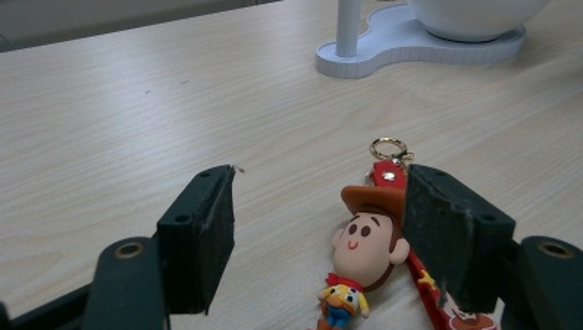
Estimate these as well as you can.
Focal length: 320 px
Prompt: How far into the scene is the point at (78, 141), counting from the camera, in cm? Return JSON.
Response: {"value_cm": 22.3}

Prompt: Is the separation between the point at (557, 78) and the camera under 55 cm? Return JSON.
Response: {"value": true}

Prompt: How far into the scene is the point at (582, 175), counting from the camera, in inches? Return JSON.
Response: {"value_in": 7.5}

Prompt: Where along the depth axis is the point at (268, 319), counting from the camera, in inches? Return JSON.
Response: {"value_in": 5.1}

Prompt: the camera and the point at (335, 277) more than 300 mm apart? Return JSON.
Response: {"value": false}

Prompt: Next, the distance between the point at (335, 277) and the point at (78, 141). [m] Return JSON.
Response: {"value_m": 0.201}

